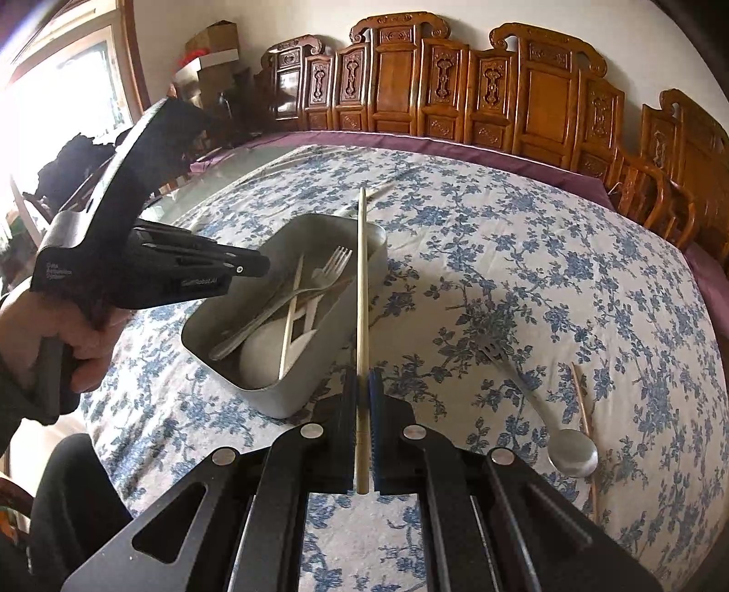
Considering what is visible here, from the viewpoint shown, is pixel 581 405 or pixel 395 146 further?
pixel 395 146

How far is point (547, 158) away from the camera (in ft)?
2.892

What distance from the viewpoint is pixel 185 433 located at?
0.193 m

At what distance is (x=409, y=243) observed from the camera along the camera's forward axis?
351 millimetres

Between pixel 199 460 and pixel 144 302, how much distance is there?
0.518 ft

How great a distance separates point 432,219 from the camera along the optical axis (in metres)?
0.389

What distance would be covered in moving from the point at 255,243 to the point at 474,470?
0.398 meters

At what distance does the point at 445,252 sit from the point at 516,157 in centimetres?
90.5

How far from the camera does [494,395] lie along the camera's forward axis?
20.4 cm

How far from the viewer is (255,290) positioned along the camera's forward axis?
11.29 inches

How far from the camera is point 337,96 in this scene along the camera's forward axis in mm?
1226

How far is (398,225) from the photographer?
1.256 ft

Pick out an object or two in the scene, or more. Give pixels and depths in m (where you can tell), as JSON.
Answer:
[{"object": "blue floral cloth", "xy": [523, 254], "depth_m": 0.323}, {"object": "bright window", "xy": [58, 90]}]

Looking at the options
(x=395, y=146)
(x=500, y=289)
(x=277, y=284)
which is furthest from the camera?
(x=395, y=146)

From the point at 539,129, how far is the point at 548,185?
2.151 ft

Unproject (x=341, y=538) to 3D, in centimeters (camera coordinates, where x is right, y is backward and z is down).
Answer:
(-1.5, -13.7, 16.4)

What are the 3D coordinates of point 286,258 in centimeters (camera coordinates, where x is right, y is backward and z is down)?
(-9.1, -32.1, -4.4)

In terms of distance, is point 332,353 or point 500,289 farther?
point 500,289
